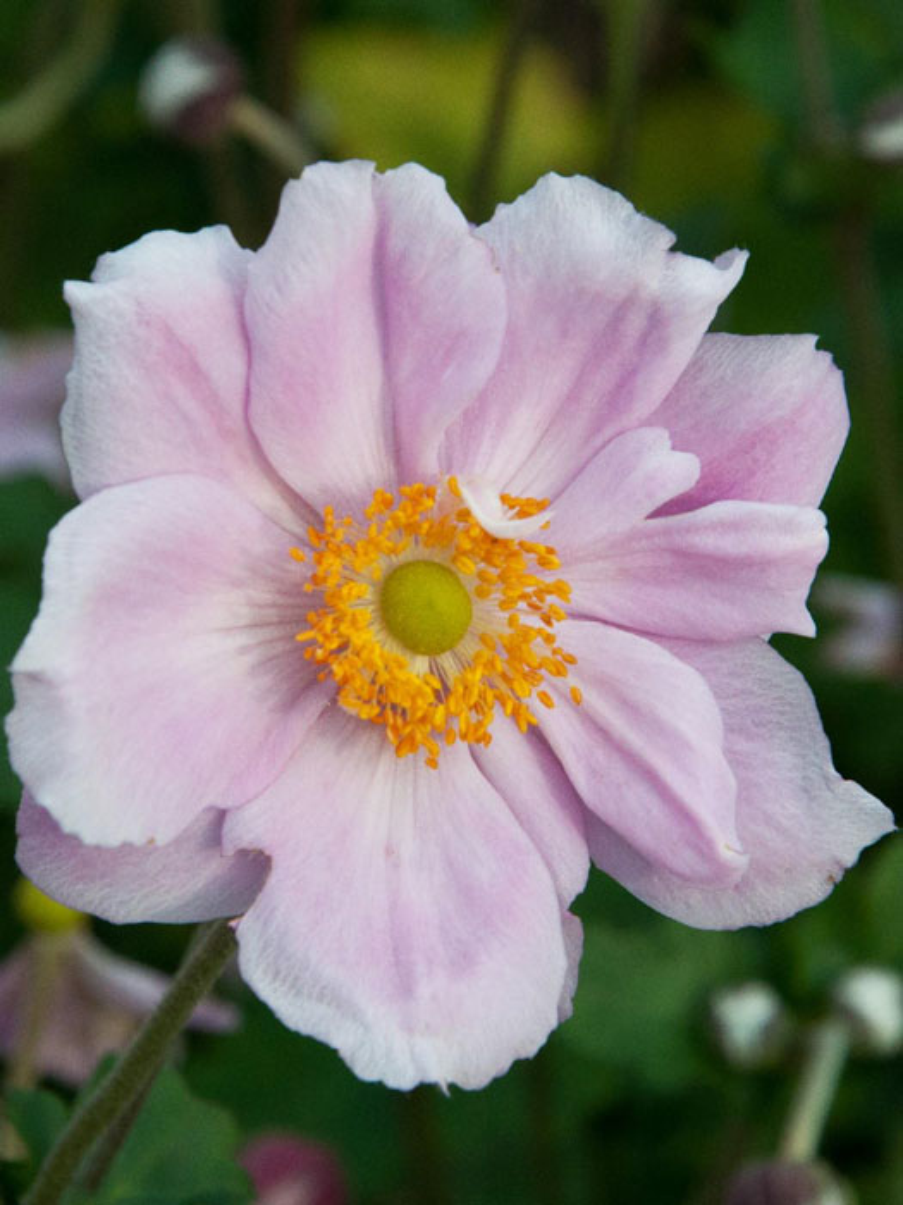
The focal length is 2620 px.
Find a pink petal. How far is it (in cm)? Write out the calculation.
Position in the image: (401, 911)
Opposite edges: (298, 756), (504, 1069)
Size in the image = √((504 - 298)² + (1069 - 756)²) = 375 px
Physical size ≈ 2.7 cm
Depth = focal length · physical size / size in the image = 2620 · 2.7 / 375 = 18.9 cm
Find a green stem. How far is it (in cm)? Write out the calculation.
Position in the image: (133, 1062)
Opposite edges: (33, 1204), (229, 925)
Size in the image = √((229 - 33)² + (1204 - 925)²) = 341 px
Physical size ≈ 2.5 cm
Depth = focal length · physical size / size in the image = 2620 · 2.5 / 341 = 19.2 cm
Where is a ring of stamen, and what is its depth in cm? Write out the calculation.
Position in the image: (461, 627)
Opposite edges: (310, 531), (578, 703)
Size in the image = √((578 - 310)² + (703 - 531)²) = 318 px
Physical size ≈ 2.4 cm
Depth = focal length · physical size / size in the image = 2620 · 2.4 / 318 = 19.8 cm
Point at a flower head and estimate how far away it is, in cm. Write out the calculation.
Position in the image: (429, 605)
Opposite edges: (387, 1080), (436, 178)
Size in the image = √((436 - 387)² + (1080 - 178)²) = 903 px
Physical size ≈ 6.7 cm
Depth = focal length · physical size / size in the image = 2620 · 6.7 / 903 = 19.4 cm
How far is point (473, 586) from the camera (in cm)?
20.4
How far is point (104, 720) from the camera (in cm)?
18.1
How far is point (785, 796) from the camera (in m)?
0.195
